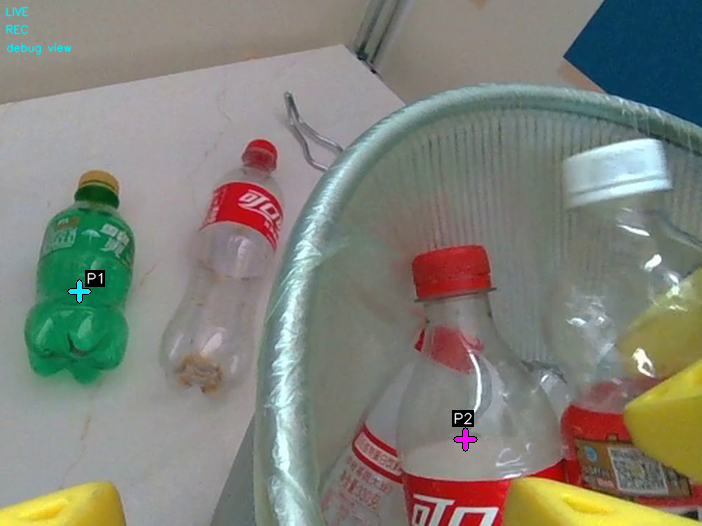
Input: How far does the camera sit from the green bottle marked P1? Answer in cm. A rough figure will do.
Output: 34
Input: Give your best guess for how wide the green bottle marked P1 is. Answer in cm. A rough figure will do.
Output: 6
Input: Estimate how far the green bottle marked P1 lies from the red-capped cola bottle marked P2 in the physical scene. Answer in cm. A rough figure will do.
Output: 25
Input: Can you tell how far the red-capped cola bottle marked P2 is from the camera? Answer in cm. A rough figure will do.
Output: 20
